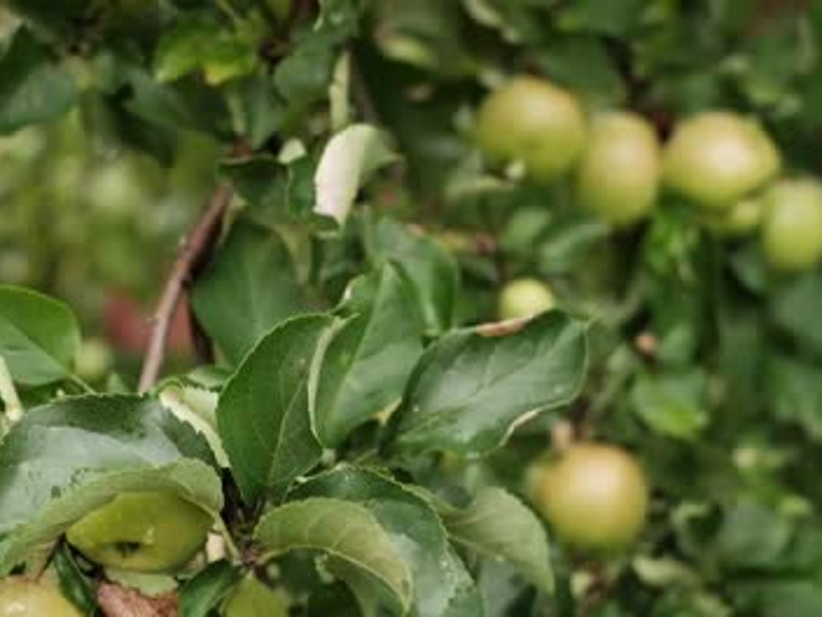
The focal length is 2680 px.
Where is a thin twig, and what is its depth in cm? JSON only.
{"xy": [180, 283], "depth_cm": 122.1}
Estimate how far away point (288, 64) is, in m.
1.268
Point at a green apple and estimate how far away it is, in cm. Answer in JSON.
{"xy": [143, 534], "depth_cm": 101.3}
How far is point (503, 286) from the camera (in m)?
1.494
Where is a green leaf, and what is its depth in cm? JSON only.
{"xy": [71, 468], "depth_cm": 100.8}
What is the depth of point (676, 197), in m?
1.656
